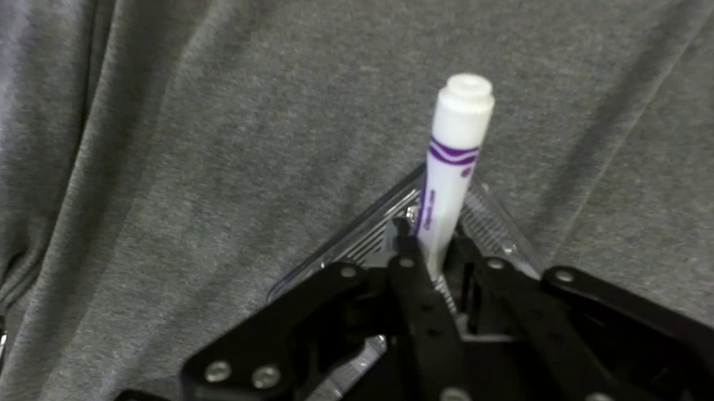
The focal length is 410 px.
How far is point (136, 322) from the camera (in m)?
0.25
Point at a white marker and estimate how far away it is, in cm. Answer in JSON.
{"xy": [464, 103], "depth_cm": 10.8}
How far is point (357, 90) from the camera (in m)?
0.24
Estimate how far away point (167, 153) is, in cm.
24.0
